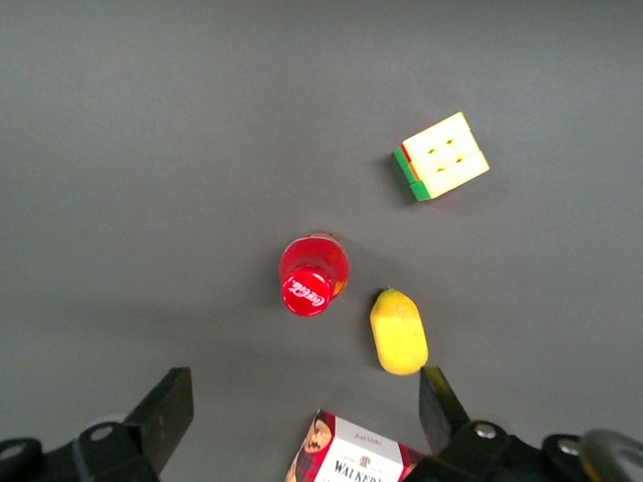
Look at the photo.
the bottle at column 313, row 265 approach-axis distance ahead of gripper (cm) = 6.9
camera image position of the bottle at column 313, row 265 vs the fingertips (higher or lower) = higher
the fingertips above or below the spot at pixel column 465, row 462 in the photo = above
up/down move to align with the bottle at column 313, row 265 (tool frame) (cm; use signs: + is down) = -3.1
